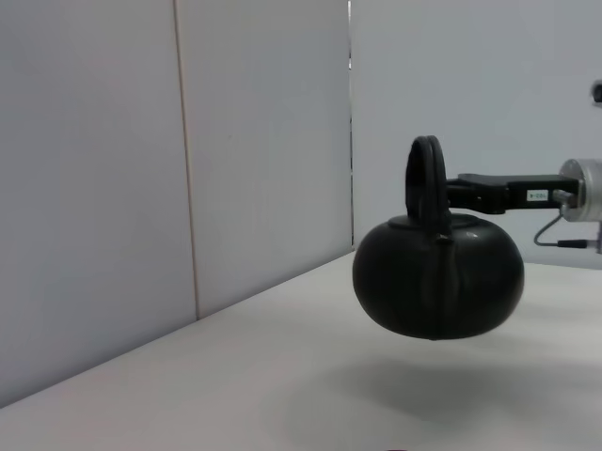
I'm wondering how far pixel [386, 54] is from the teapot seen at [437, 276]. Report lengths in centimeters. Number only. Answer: 61.6
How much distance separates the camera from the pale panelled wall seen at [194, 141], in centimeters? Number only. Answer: 64.6
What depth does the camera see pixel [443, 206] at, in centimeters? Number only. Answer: 37.9
